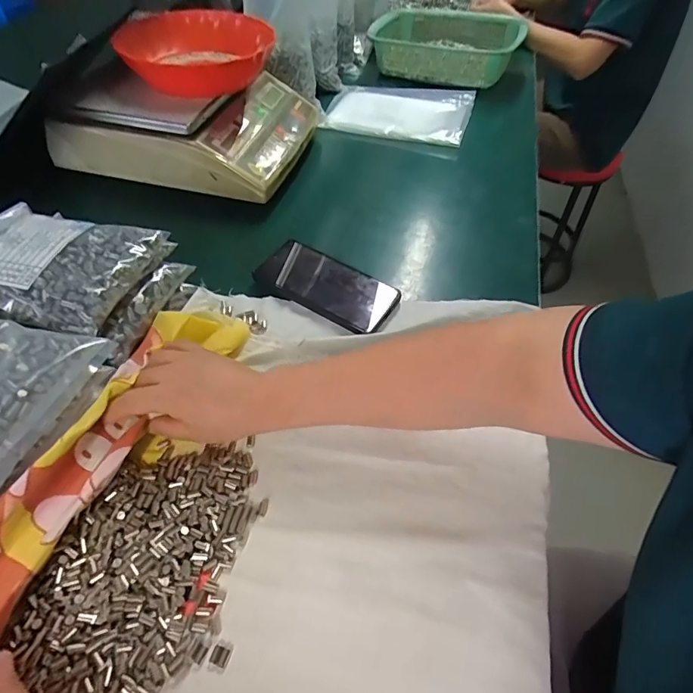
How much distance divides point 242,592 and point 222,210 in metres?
0.487

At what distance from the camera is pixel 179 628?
0.305 meters

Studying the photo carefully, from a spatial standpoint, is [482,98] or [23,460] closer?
[23,460]

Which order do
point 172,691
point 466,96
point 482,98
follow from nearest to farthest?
point 172,691
point 466,96
point 482,98

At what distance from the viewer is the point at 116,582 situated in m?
0.315

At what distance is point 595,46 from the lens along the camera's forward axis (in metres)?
0.921

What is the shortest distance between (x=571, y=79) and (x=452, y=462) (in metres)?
1.040

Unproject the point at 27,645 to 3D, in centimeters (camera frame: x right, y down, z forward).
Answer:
(-20.9, 19.6, 29.2)

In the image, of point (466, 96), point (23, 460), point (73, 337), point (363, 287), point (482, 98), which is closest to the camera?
point (23, 460)

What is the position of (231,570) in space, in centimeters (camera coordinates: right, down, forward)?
(-8.4, 16.5, 32.8)

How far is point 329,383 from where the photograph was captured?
35.2 centimetres

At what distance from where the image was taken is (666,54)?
3.403 feet

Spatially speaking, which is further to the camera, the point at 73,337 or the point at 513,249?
the point at 513,249

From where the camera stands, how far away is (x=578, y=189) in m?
1.385

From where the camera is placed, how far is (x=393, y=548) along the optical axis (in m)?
0.340

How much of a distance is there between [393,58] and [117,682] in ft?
3.354

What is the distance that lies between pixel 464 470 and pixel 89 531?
0.300 metres

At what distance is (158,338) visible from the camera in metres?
0.424

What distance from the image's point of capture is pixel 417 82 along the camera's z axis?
0.909m

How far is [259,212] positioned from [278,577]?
0.460 meters

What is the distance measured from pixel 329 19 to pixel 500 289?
0.652m

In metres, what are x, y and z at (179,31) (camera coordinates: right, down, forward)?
(-0.247, -0.467, 0.660)
